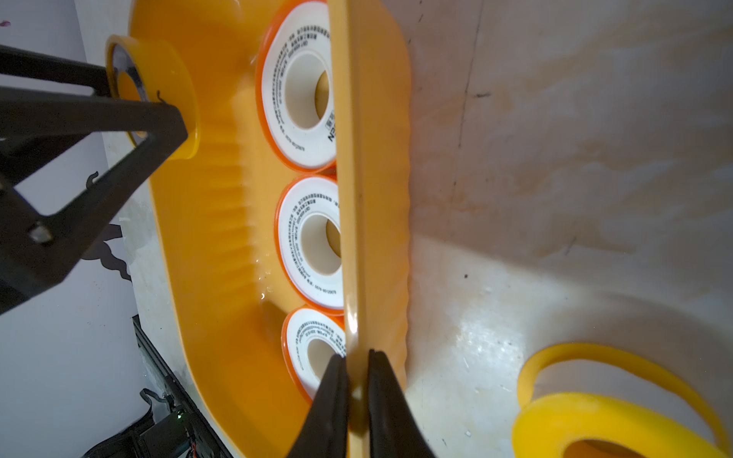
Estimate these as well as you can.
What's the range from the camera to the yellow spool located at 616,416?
8.1 centimetres.
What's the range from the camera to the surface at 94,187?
11.0 centimetres.
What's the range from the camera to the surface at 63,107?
8.8 centimetres.
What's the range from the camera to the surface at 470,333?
12.9 centimetres.
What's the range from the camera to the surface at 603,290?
9.6 centimetres.
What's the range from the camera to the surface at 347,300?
8.2 centimetres.
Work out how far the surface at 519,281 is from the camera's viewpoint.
11.2 centimetres.
